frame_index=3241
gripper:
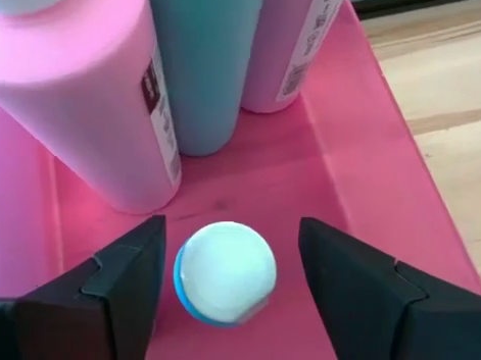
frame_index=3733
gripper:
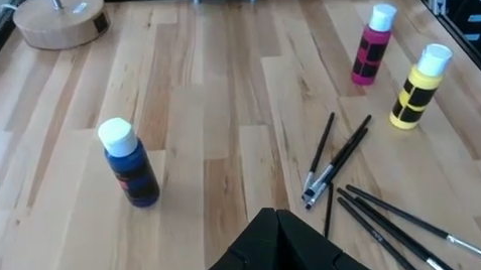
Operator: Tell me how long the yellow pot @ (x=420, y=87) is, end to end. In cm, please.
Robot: approx. 9.9 cm
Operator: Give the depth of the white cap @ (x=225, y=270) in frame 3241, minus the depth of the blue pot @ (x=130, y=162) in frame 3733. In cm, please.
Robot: -19.5 cm
